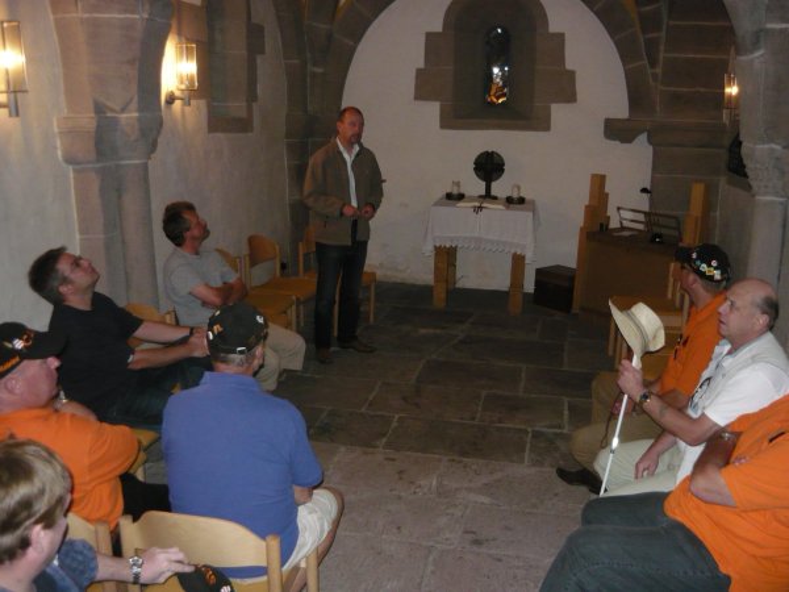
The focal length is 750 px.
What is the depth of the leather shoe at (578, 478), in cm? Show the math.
Edges: (555, 469), (601, 485)
Physical size across the line of sight ≈ 23.2 cm
Size in the image = √((601 − 555)² + (485 − 469)²) = 49 px
Distance = focal length × physical size ÷ size in the image = 750 × 23.2 ÷ 49 = 355.1 cm
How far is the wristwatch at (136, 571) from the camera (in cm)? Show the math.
Edges: (135, 555), (139, 584)
Physical size across the line of sight ≈ 7.3 cm
Size in the image = √((139 − 135)² + (584 − 555)²) = 29 px
Distance = focal length × physical size ÷ size in the image = 750 × 7.3 ÷ 29 = 188.8 cm
